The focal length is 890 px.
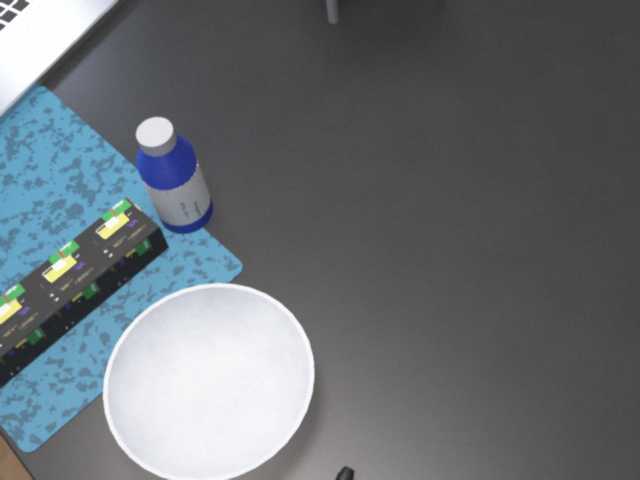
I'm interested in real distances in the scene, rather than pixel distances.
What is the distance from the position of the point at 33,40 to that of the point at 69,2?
0.061 m

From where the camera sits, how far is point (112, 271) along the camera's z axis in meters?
0.753

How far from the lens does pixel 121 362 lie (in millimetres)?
696

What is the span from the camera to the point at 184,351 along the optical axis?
73.0 cm

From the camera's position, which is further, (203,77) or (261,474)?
(203,77)

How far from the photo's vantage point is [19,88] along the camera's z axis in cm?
89.8

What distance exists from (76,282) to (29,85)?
10.43 inches

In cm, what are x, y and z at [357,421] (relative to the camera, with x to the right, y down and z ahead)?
(2.9, 14.2, 69.5)

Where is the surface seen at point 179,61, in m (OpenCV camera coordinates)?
(-0.145, -0.184, 0.916)

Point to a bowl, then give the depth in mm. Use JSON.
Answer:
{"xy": [208, 383], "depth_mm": 720}

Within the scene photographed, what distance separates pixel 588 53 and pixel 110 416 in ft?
1.851

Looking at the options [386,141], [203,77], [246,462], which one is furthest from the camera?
[203,77]

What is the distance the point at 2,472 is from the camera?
1.697 meters

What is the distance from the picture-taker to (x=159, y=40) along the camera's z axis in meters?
0.934

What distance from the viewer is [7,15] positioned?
0.955 metres

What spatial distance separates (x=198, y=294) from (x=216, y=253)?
7.7cm

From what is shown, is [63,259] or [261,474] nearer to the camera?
[261,474]

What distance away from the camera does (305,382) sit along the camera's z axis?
0.677 meters
